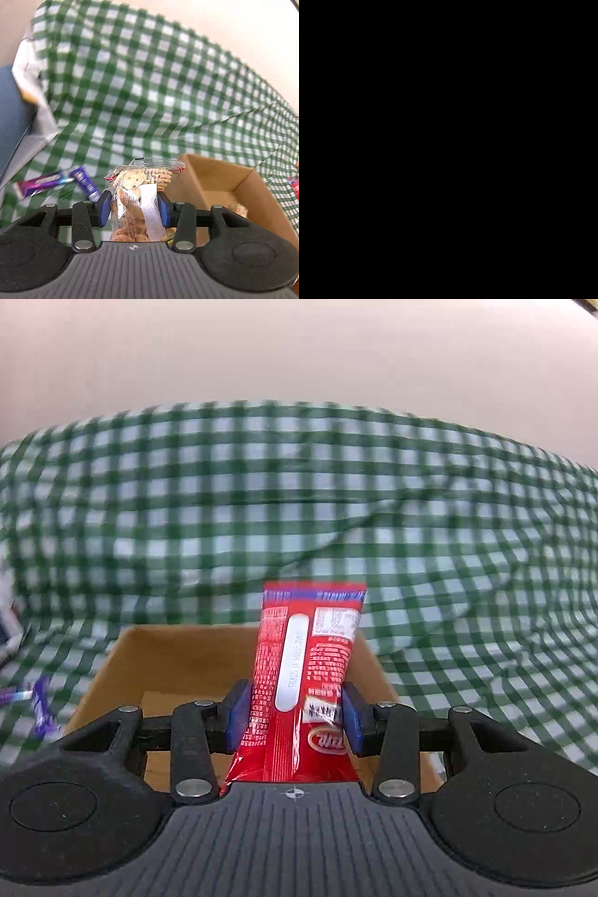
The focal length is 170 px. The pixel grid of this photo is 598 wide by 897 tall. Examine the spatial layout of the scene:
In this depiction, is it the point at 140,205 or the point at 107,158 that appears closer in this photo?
the point at 140,205

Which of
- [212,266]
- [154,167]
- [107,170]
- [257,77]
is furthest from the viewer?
[257,77]

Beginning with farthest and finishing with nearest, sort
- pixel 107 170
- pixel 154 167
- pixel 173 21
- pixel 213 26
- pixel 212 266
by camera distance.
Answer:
pixel 213 26 → pixel 173 21 → pixel 107 170 → pixel 154 167 → pixel 212 266

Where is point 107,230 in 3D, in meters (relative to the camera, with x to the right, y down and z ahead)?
(-0.074, 0.147, 0.279)

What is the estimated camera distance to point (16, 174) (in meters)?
0.262

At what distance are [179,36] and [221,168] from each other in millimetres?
439

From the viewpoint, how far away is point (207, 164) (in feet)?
1.288

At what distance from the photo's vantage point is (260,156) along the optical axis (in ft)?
2.224

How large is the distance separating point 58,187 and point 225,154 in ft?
1.926

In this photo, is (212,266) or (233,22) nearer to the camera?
(212,266)

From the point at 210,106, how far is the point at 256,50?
0.453 metres

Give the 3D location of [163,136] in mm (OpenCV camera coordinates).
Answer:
(48, -46, 581)

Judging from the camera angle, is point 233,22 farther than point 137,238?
Yes

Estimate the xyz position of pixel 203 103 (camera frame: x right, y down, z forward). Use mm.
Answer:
(198, -168, 589)

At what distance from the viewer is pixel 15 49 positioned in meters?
0.465

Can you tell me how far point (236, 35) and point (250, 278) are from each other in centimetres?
84.0

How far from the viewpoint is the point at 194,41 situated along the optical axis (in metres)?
0.499

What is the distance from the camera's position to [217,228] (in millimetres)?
72

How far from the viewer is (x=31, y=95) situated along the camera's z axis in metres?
0.292

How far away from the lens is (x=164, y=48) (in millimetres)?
481

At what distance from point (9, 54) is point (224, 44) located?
91.9cm

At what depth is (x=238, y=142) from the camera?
0.677 metres
